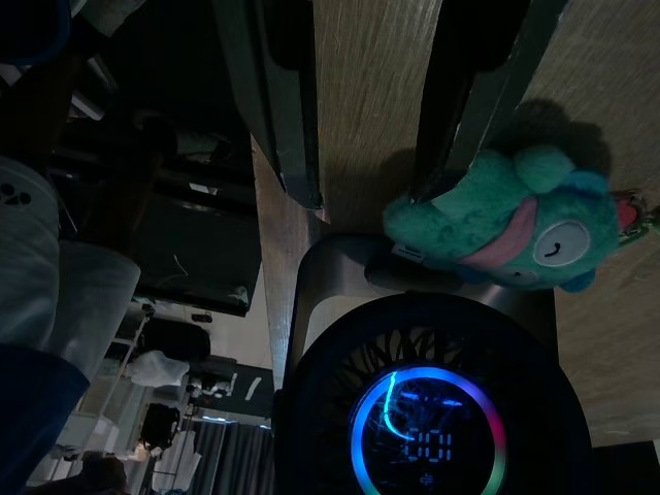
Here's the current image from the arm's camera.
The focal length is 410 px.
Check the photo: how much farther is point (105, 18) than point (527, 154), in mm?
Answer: My estimate is 672 mm.
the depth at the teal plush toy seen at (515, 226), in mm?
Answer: Somewhere near 179 mm.
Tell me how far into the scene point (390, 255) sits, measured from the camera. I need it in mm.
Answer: About 230 mm from the camera.
